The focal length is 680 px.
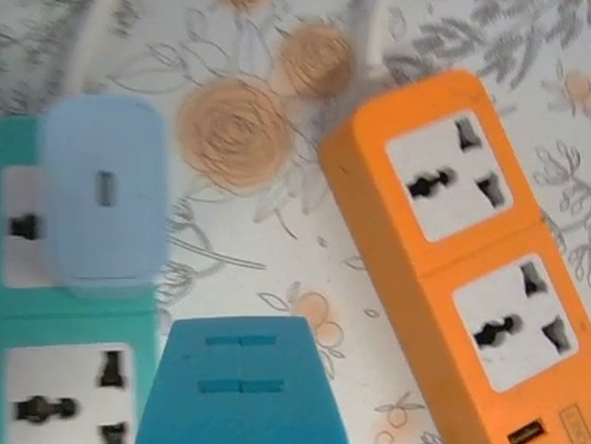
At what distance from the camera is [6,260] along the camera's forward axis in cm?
17.4

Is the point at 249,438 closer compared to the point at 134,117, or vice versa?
the point at 249,438

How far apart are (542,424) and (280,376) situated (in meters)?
0.155

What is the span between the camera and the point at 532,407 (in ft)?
0.684

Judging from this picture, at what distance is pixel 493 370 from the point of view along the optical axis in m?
0.208

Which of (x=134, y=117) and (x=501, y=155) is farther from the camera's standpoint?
(x=501, y=155)

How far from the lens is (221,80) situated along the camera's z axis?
0.764 feet

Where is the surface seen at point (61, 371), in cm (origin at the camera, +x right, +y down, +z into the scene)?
(-6.3, 4.0, 17.3)

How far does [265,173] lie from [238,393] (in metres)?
0.158

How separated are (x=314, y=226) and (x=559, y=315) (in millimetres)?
82

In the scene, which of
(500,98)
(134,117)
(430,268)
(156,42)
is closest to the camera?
(134,117)

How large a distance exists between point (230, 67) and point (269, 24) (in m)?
0.022

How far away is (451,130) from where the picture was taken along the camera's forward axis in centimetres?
21.8

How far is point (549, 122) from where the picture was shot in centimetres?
26.6

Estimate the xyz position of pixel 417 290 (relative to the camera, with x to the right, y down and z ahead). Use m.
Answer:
(0.037, 0.021, 0.209)

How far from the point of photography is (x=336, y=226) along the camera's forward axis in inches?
9.24

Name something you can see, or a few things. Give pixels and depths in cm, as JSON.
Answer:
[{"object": "teal power strip", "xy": [64, 418], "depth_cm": 17.1}, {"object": "light blue plug", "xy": [103, 192], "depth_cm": 14.4}, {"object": "orange power strip", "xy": [487, 309], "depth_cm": 21.1}]

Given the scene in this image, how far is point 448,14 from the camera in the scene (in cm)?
26.2
